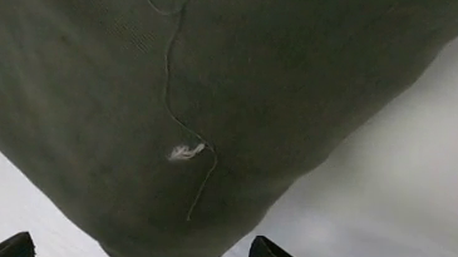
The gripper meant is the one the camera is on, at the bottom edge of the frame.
Query: Relative to the hand, does the shorts seen at [173, 73] fall on the left or right?
Result: right
Query: What is the remaining forward travel for the fingers to reach the shorts seen at [173, 73]?
Result: 3.1 centimetres
